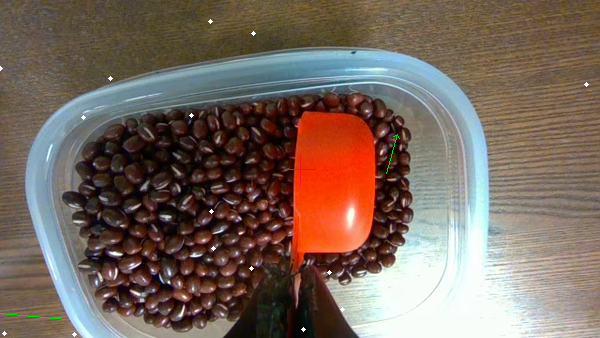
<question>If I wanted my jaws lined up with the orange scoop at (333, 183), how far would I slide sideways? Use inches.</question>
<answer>Right by 0.5 inches.</answer>
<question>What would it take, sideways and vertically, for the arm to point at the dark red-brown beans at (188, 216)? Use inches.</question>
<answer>Left by 1.7 inches, then up by 0.1 inches.</answer>
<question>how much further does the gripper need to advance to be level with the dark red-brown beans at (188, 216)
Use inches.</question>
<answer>1.2 inches.</answer>
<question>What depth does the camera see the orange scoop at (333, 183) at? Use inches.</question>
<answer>4.3 inches.</answer>
